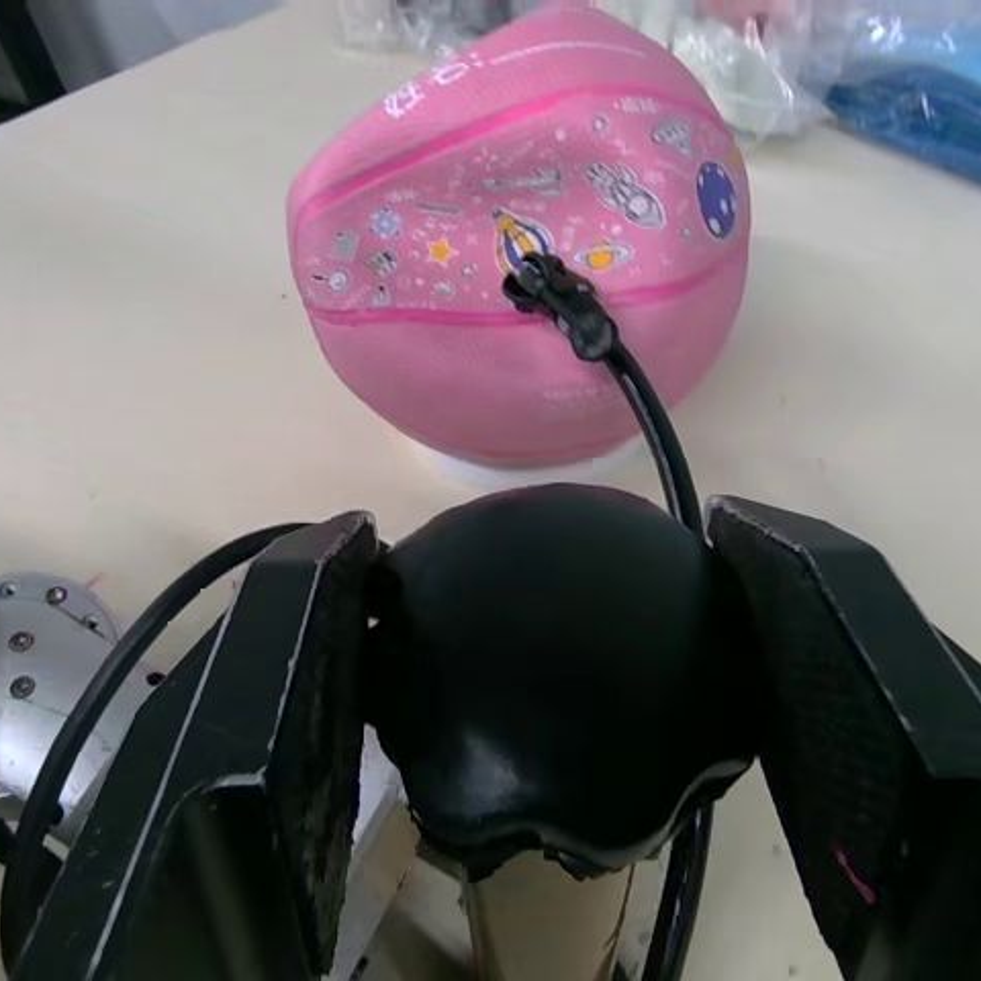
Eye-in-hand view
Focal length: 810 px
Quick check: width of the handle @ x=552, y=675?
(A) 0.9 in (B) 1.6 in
B
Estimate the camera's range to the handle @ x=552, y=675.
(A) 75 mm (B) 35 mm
A
